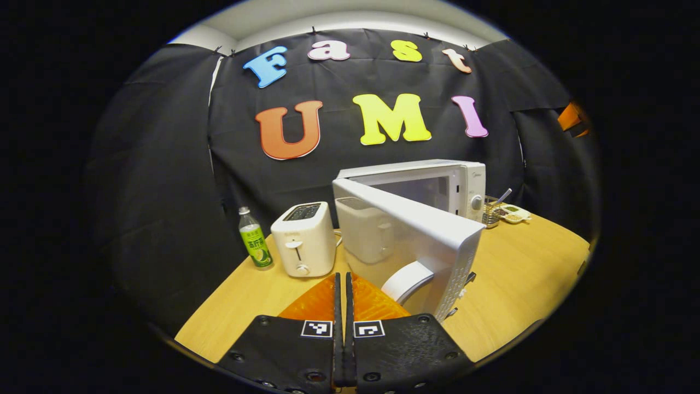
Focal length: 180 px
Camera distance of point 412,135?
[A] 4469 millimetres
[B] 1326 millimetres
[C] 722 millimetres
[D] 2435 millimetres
[C] 722 millimetres
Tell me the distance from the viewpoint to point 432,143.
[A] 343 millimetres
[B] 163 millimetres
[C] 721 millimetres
[C] 721 millimetres
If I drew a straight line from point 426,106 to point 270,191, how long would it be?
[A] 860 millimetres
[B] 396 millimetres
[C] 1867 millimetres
[A] 860 millimetres
